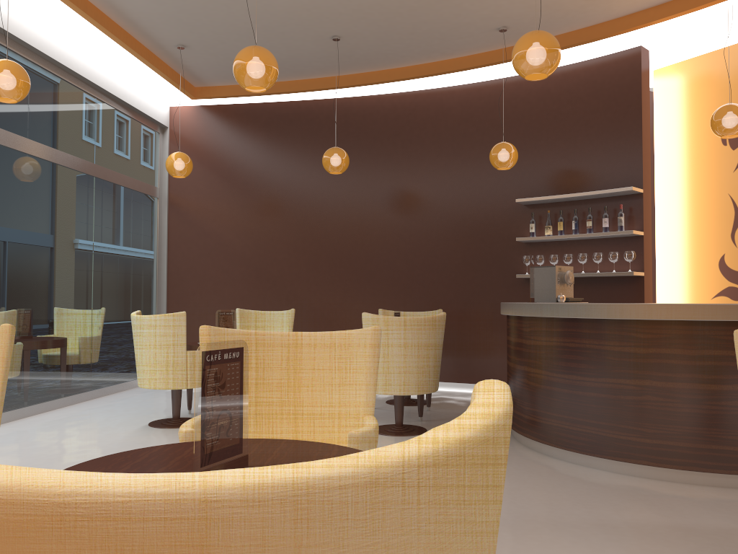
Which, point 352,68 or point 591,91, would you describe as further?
point 352,68

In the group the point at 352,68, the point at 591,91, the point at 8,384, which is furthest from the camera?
the point at 352,68

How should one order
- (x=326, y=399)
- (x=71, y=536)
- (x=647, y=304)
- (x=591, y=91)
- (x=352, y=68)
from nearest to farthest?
(x=71, y=536)
(x=326, y=399)
(x=647, y=304)
(x=591, y=91)
(x=352, y=68)

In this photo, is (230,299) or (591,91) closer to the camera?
(591,91)

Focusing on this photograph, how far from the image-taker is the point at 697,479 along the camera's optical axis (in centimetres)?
388

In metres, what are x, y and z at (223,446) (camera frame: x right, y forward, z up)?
(-0.37, 1.60, -0.42)

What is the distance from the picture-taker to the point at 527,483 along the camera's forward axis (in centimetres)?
390

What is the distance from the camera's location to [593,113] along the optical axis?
708 centimetres

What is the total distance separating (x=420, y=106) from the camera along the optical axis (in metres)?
8.17

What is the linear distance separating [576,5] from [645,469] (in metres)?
4.47

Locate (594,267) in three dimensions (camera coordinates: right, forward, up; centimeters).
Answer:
(247, 702, 10)

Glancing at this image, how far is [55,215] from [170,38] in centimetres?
231

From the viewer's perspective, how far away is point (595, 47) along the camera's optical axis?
275 inches

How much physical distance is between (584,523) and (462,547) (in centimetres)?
293

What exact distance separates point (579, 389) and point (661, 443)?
0.59 metres

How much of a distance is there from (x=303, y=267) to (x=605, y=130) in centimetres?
406

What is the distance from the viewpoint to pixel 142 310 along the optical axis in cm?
830

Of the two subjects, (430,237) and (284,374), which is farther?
(430,237)

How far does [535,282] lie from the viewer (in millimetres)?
6104

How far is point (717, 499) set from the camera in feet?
11.8

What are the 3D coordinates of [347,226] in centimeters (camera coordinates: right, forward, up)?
(-28, 841, 67)

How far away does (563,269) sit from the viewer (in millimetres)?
6000

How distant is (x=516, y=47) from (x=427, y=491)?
3.79 m
